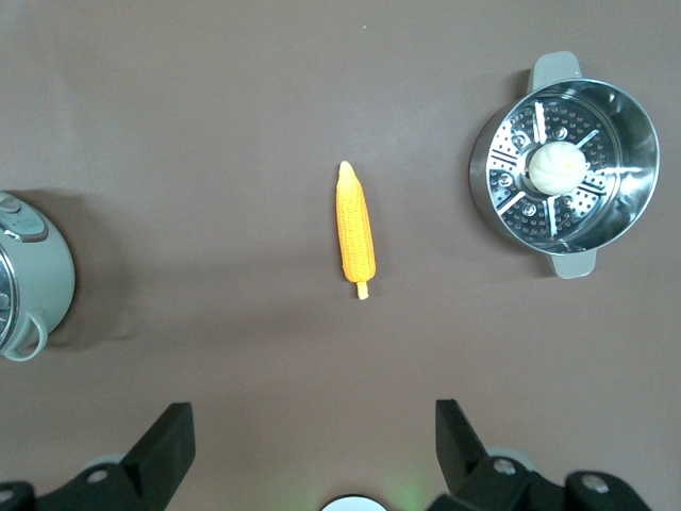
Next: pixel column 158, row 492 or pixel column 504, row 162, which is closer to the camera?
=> pixel column 158, row 492
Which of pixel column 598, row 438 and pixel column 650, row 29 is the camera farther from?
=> pixel column 598, row 438
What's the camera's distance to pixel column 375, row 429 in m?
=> 0.700
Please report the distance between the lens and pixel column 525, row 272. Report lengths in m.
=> 0.655
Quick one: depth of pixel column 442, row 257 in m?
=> 0.652
